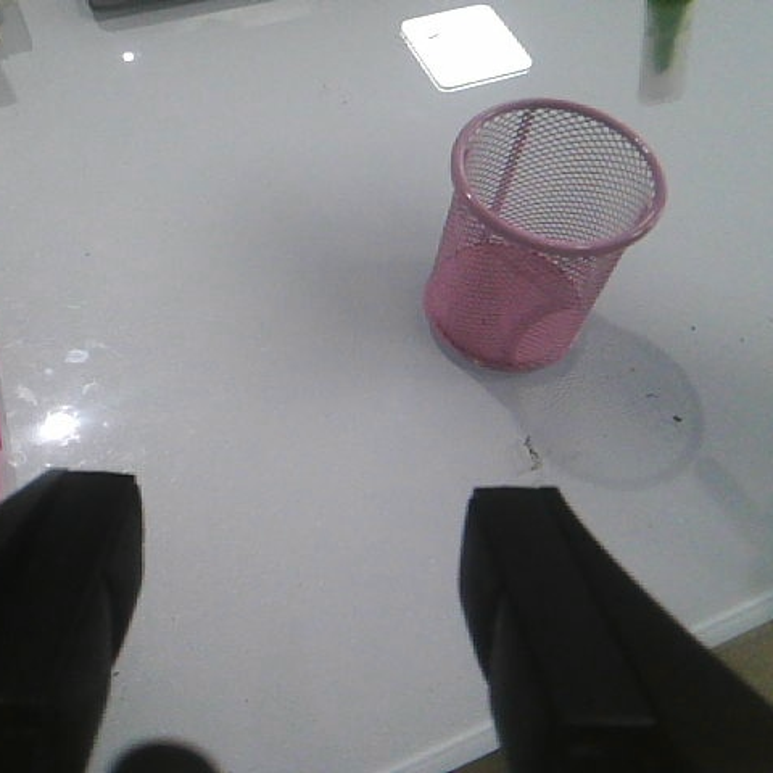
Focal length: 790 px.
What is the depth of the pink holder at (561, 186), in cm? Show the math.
True span ≈ 12.5 cm
Edge pixels: (446, 340), (602, 113)
Apparent span = √((602 - 446)² + (340 - 113)²) = 275 px
Depth = focal length × true span / apparent span = 790 × 12.5 / 275 = 35.9 cm
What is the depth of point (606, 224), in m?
0.363
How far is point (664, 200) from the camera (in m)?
0.320
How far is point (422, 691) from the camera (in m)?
0.314
